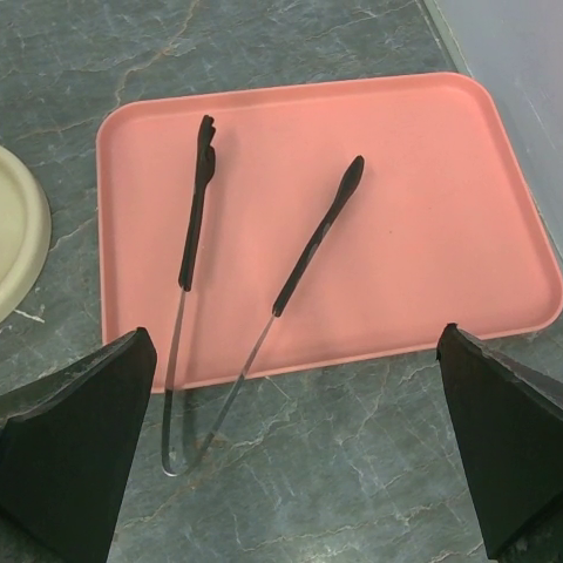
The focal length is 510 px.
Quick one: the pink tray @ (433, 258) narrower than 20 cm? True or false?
False
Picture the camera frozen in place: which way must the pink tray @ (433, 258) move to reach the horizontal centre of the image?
Left
